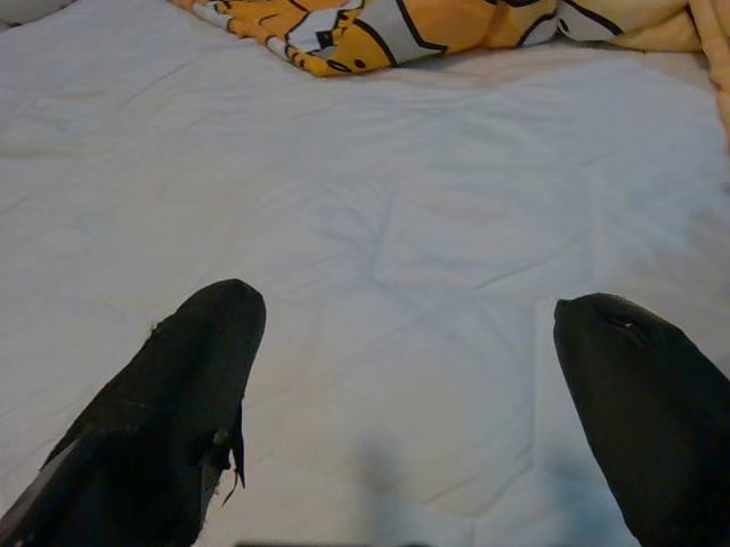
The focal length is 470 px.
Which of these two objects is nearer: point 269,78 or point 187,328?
point 187,328

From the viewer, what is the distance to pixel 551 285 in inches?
10.18

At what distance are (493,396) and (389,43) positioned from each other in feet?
1.112

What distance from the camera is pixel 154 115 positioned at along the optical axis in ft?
1.626

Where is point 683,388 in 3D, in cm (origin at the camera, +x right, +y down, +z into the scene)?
(4.6, 1.6, 6.8)

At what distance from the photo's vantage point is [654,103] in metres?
0.332

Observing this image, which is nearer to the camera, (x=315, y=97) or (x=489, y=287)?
(x=489, y=287)

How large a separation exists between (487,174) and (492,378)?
0.507 ft

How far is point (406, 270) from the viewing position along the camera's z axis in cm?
28.5

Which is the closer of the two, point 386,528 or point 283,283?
point 386,528

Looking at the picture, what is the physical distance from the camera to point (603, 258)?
0.863ft

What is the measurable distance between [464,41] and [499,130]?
12.3 cm

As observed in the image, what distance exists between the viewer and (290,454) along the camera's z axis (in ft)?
0.737

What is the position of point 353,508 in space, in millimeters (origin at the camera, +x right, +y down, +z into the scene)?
(-6, 103, 206)

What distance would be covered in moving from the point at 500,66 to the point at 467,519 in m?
0.363

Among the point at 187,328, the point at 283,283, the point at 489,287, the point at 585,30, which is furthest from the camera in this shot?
the point at 585,30

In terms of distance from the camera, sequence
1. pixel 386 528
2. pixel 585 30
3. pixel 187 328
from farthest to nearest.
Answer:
pixel 585 30, pixel 386 528, pixel 187 328

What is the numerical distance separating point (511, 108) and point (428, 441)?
0.269 metres

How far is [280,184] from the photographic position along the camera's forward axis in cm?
36.6

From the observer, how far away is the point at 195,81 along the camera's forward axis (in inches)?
20.82

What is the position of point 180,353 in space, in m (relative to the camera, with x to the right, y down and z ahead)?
(-0.028, 0.012, 0.071)

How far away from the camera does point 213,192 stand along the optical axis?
14.93 inches

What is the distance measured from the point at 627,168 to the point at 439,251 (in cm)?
13.6
